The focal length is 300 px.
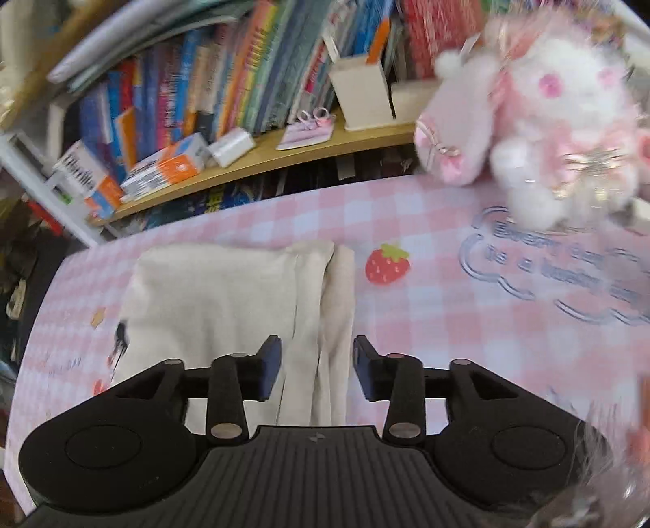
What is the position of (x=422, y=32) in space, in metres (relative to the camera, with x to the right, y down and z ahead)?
(0.105, -0.232, 0.216)

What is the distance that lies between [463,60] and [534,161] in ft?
0.32

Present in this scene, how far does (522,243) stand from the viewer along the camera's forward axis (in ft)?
0.63

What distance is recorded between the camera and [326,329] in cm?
21.7

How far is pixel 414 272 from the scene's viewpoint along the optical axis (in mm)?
217

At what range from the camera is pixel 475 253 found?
20.5cm

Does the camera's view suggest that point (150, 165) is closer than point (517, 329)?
No

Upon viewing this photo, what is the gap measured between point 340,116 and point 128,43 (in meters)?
0.27

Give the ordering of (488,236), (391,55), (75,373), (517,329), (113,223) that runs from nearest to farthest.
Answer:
(517,329), (488,236), (391,55), (75,373), (113,223)

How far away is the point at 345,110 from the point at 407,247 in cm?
15.9

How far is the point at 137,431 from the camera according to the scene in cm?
4.9

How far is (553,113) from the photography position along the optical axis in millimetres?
136

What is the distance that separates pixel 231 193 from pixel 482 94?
31.3 cm

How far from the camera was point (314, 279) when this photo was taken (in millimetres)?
239

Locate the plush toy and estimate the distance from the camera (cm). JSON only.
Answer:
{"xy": [540, 122], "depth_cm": 14.7}

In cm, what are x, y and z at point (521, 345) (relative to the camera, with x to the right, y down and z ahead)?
(13.2, 4.8, 15.8)

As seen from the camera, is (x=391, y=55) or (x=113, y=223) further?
(x=113, y=223)

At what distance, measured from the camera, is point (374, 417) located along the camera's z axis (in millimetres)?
171
